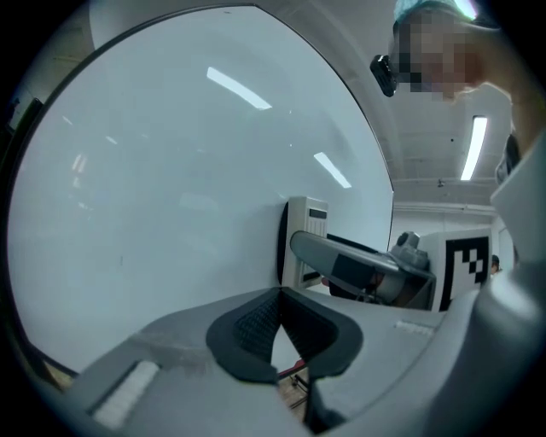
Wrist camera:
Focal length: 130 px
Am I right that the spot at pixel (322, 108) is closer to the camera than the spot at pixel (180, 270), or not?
no

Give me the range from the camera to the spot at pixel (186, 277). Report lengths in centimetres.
around 10.9 cm

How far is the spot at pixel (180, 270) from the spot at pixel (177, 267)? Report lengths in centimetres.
around 0.5 cm

